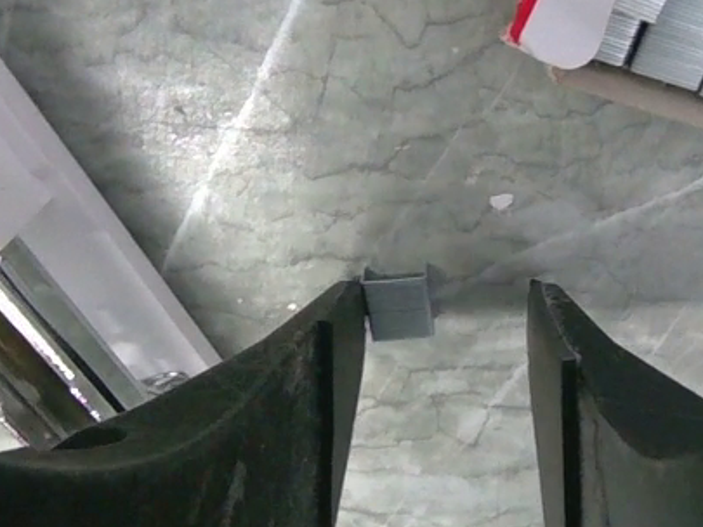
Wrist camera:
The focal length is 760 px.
I want the one farther from the camera, the spot at pixel <197, 85> or the spot at pixel <271, 342>.
=> the spot at pixel <197, 85>
Range to the spot at pixel <492, 203>, in meters?
=> ~0.140m
Is it the case that the spot at pixel <516, 253> lies farther from the camera than the spot at pixel <474, 463>?
=> no
What's the range from the camera to the spot at pixel <488, 241>, in meters?
=> ~0.145m
